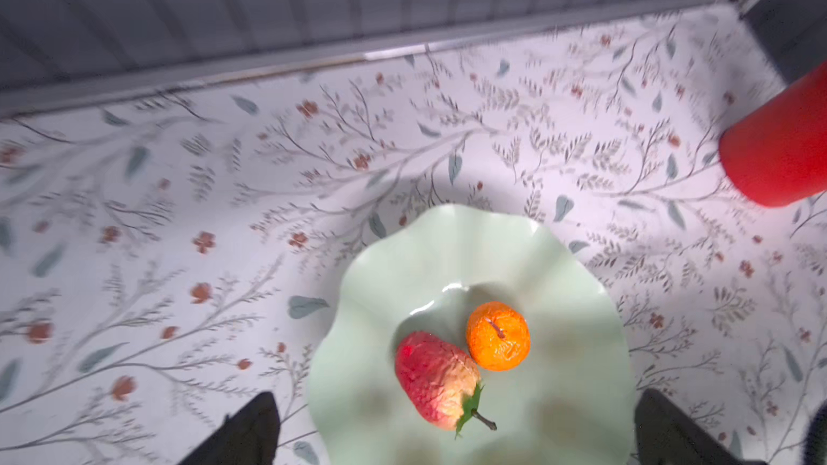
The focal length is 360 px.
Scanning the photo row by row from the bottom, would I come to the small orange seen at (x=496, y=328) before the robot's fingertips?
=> No.
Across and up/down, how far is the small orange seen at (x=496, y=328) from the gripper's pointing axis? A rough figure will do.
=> Right 3 cm and down 12 cm.
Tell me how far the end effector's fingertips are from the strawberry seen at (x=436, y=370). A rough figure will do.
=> About 17 cm.
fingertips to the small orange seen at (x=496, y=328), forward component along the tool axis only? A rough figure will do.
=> About 15 cm.
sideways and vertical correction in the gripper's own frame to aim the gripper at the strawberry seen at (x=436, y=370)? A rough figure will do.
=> Left 1 cm and down 13 cm.
